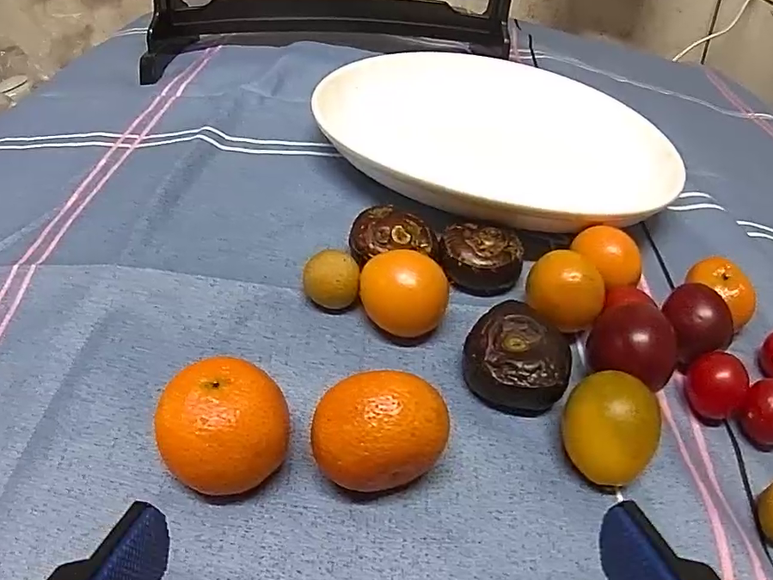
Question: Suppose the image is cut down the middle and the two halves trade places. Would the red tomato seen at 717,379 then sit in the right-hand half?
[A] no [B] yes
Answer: A

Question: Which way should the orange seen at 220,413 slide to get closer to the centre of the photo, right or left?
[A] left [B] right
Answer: B

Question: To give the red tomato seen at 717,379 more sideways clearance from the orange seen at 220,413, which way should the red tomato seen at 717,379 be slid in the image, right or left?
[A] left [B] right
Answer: B

